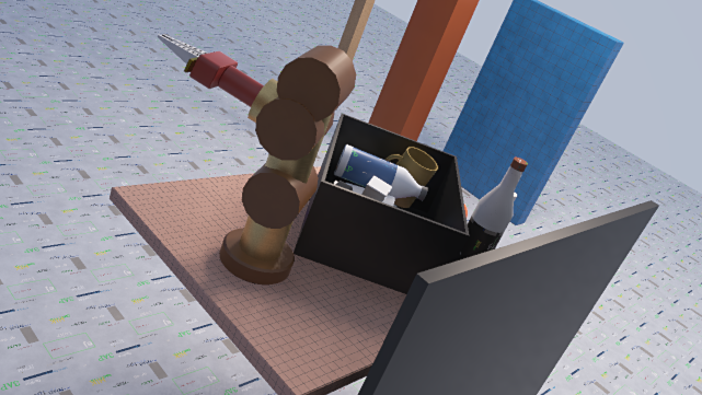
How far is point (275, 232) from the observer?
3.871 feet

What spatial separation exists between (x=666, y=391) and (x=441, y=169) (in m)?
1.561

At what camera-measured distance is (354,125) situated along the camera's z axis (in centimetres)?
161.5

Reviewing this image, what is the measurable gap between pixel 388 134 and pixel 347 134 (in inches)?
3.86

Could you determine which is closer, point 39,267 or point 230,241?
point 230,241

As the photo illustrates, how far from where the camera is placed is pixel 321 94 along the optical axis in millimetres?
1040

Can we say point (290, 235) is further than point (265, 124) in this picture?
Yes

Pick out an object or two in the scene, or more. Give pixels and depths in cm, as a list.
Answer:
- cube (377, 189): 132.6 cm
- bottle (493, 213): 136.4 cm

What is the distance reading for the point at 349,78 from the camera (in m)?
1.090

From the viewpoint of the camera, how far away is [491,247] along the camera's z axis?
4.602 ft

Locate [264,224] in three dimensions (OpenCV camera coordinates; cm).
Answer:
(-14.8, 4.7, 115.2)

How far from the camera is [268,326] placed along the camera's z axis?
3.648ft

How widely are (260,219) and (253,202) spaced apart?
0.031m

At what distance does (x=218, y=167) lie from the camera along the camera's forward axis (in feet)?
9.248

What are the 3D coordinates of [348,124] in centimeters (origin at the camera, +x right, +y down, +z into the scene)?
(-0.5, -17.7, 161.5)

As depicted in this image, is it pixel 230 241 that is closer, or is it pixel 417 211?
pixel 230 241

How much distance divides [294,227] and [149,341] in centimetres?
68.2

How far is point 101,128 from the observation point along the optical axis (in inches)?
108.40
